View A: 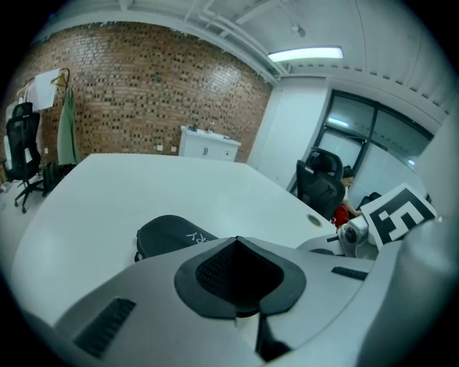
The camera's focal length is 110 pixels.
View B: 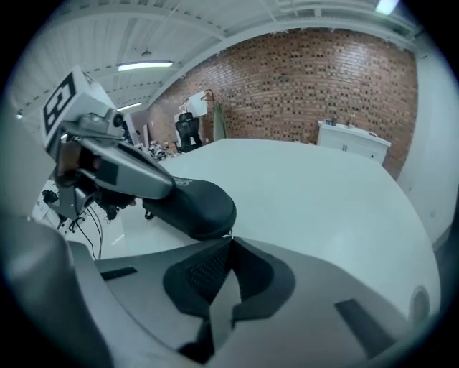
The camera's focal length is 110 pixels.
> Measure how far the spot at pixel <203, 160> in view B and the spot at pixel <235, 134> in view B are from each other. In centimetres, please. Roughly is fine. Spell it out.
Two hundred seventeen centimetres.
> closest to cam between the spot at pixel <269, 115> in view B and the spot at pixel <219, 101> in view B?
The spot at pixel <269, 115> in view B.
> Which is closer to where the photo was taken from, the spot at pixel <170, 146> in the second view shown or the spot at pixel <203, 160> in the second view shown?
The spot at pixel <203, 160> in the second view shown.
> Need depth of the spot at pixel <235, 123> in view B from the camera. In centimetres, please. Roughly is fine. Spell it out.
Two hundred thirteen centimetres.
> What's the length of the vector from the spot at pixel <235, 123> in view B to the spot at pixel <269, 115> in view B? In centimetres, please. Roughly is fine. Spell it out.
Seventy-five centimetres.
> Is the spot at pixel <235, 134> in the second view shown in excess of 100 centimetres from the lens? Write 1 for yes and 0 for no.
1
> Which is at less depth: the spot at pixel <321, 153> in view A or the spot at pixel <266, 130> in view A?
The spot at pixel <321, 153> in view A.
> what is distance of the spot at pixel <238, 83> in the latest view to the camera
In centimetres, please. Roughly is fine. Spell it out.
One hundred sixty-three centimetres.
